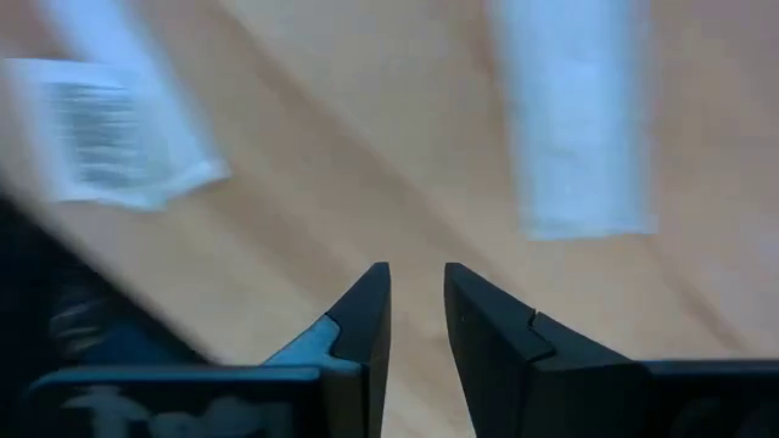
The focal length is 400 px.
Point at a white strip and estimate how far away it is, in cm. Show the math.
Position in the image: (572, 122)
Endpoints: (508, 121), (640, 112)
Size in pixels = sqrt((640 - 508)**2 + (121 - 112)**2) = 132 px
Real size ~ 3.7 cm
Depth = focal length * real size / size in pixels = 400 * 3.7 / 132 = 11.2 cm
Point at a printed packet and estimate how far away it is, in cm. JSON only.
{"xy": [116, 134], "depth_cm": 15.3}
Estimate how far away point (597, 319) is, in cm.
14.1
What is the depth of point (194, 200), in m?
0.159
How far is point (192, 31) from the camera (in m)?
0.132
